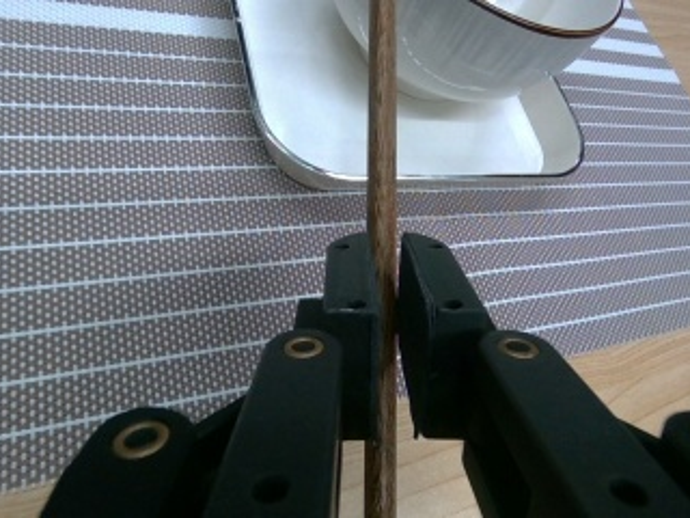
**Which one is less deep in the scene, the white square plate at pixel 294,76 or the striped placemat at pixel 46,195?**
The nearer one is the striped placemat.

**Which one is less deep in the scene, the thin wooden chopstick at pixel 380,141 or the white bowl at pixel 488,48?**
The nearer one is the thin wooden chopstick.

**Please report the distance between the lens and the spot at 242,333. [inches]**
Estimated at 5.6in.

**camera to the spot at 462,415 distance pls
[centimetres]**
Close to 8.0cm.

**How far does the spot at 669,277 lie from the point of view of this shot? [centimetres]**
It's roughly 22.3cm from the lens.

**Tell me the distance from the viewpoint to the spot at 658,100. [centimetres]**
It's roughly 28.9cm from the lens.

